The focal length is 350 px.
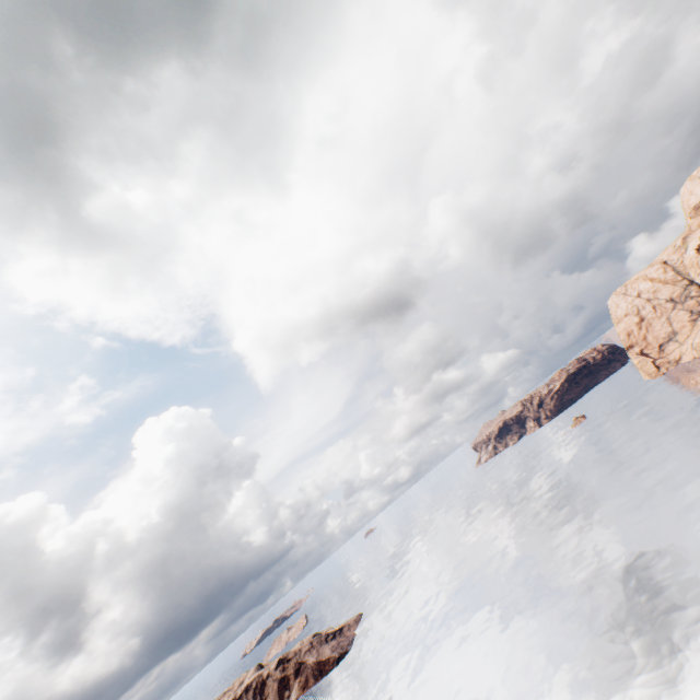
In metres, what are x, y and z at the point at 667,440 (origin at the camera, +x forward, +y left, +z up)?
(69.69, -63.26, -17.97)

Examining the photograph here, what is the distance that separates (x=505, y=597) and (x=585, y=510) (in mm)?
23482

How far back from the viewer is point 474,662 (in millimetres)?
53094

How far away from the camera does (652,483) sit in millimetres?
60156

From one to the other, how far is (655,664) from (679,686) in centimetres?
330

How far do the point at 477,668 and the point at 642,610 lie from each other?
25.3m

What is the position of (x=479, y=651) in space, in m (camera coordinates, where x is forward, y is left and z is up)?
(54.44, -20.16, -46.87)

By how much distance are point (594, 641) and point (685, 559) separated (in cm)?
1449

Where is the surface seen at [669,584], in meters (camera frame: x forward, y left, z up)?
(39.84, -36.42, -26.71)

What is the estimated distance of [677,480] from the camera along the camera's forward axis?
183 feet

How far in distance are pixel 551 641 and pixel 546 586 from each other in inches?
489

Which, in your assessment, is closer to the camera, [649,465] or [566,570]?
[566,570]

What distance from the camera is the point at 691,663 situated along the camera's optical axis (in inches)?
1221

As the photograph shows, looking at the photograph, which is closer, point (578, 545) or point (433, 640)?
point (578, 545)

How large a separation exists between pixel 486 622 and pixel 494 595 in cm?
703

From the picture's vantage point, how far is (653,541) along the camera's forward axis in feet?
156

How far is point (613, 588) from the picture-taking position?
45.6 meters

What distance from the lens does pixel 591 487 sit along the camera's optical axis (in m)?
76.1

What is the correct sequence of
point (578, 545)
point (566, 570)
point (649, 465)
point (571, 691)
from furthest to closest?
1. point (649, 465)
2. point (578, 545)
3. point (566, 570)
4. point (571, 691)

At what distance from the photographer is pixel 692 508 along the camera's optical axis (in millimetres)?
47875

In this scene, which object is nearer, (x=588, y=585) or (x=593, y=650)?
(x=593, y=650)

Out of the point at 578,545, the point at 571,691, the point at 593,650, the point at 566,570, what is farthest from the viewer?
the point at 578,545

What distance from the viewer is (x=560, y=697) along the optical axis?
37.4 metres
